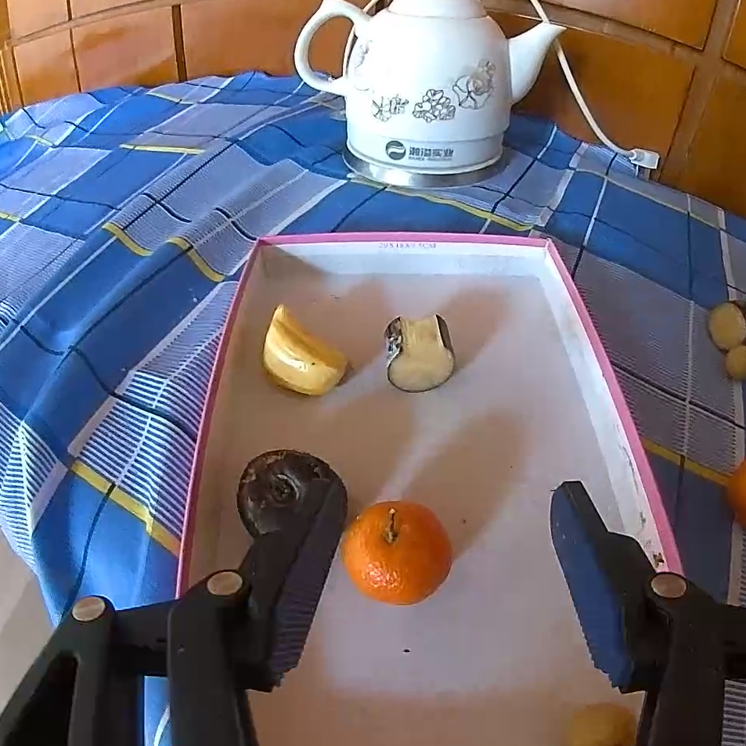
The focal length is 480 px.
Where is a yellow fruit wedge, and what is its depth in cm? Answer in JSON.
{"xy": [301, 363], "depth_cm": 22.1}
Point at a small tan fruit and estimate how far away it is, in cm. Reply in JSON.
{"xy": [602, 730], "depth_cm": 12.5}
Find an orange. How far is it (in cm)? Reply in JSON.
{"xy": [398, 550], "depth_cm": 15.5}
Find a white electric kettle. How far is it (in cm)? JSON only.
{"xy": [432, 81], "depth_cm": 32.8}
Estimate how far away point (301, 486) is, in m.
0.18
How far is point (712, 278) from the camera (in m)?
0.36
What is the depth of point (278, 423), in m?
0.22
